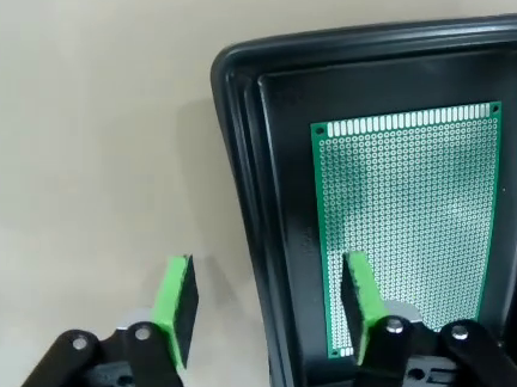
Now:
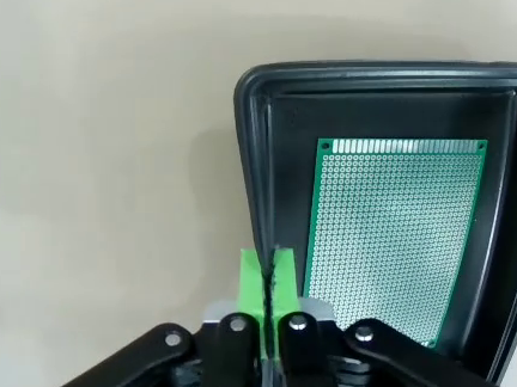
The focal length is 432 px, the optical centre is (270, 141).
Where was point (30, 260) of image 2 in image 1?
[18, 239]
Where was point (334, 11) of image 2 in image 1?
out of view
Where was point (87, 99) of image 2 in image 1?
[84, 63]
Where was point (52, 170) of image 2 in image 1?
[43, 140]
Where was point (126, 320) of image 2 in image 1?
[119, 306]
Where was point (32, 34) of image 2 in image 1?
out of view
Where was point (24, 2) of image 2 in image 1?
out of view
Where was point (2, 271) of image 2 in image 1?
out of view
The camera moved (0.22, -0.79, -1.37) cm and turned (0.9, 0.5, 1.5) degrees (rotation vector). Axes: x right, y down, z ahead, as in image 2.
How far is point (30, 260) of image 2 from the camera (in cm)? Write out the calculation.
Same point in image 1: (18, 239)
Lens distortion: too large to triangulate
Estimated depth ≈ 17.8 cm
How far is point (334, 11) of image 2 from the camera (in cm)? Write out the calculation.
Same point in image 1: out of view, so can't triangulate
Estimated depth ≈ 15.9 cm
